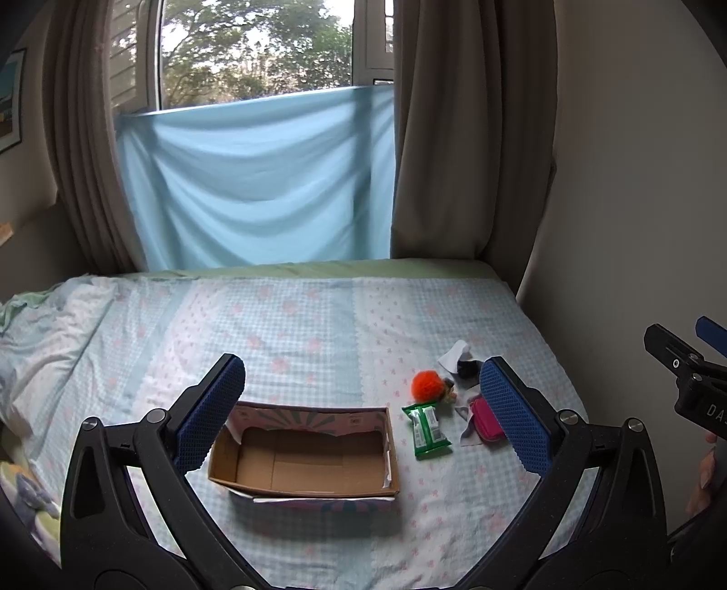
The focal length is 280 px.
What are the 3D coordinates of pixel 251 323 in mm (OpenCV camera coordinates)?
(-327, 133, 759)

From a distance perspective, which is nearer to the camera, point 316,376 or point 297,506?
point 297,506

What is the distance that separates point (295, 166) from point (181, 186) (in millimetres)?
529

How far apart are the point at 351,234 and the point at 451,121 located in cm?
64.8

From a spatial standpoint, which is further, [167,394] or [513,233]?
[513,233]

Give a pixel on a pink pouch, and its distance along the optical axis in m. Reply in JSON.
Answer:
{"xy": [485, 419], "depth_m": 0.488}

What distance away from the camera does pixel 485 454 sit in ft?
1.487

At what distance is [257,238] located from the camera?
1.169 meters

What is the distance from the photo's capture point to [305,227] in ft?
3.824

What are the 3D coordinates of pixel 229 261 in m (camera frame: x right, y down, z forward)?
(-0.644, -0.080, 1.225)

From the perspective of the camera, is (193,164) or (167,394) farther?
(193,164)

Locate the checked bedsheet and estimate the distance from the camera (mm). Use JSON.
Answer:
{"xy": [296, 327], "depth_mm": 757}

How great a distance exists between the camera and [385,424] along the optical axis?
466 millimetres

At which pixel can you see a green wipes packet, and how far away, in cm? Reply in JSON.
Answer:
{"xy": [426, 430], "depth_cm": 48.4}

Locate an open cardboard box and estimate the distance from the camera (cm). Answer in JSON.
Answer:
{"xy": [304, 459], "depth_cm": 46.1}

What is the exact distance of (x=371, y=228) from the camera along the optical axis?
3.966ft

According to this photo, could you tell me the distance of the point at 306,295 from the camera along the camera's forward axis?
2.822ft

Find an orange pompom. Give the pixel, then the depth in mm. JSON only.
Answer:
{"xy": [426, 384], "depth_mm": 549}

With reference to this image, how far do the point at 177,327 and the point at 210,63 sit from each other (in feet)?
3.291

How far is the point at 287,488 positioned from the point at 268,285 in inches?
25.09

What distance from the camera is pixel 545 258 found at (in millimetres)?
890

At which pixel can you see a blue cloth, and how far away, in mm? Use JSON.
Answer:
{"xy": [255, 181], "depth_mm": 1023}

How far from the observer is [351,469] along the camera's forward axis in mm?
446
